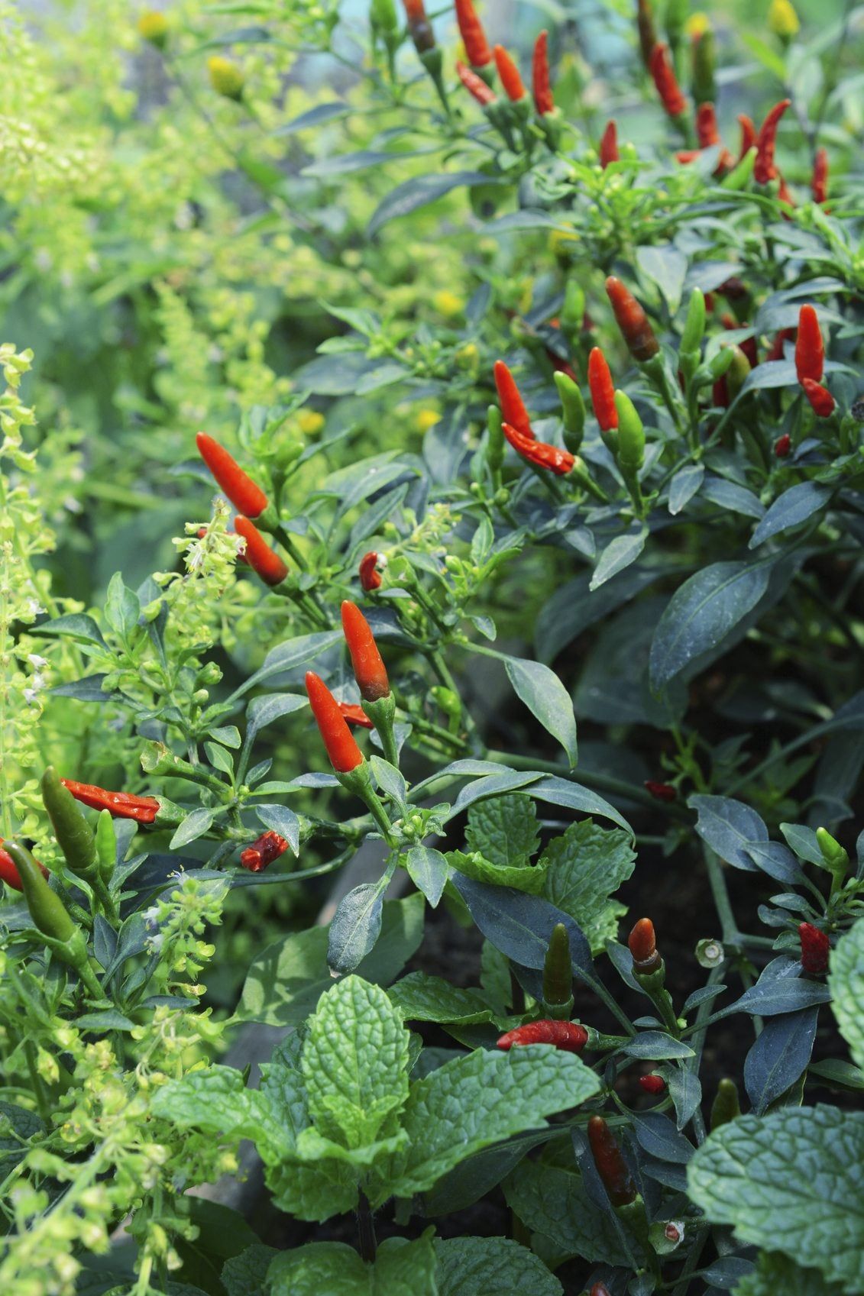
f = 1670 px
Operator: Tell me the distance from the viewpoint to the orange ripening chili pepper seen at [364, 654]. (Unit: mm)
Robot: 461
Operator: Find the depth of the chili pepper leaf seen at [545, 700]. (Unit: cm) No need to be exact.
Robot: 50
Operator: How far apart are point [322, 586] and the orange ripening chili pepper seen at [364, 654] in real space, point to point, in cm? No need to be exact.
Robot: 8
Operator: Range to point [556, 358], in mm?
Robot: 617
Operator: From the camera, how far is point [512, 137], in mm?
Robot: 605
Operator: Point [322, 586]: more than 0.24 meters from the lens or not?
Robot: yes
